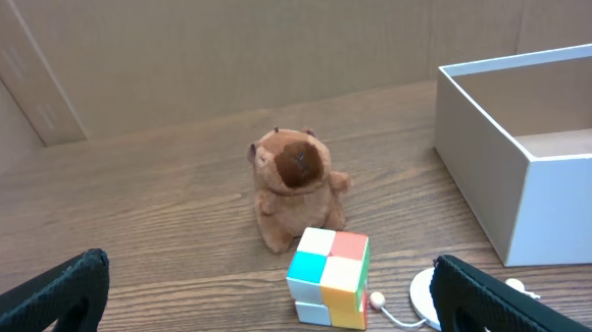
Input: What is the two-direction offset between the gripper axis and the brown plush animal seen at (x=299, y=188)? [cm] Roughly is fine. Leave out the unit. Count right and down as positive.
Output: 2, 8
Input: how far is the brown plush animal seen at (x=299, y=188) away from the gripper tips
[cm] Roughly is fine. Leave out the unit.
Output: 18
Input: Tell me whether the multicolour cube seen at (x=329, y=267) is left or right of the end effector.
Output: right
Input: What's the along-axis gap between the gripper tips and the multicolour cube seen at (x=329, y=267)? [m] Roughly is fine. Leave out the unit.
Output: 0.10
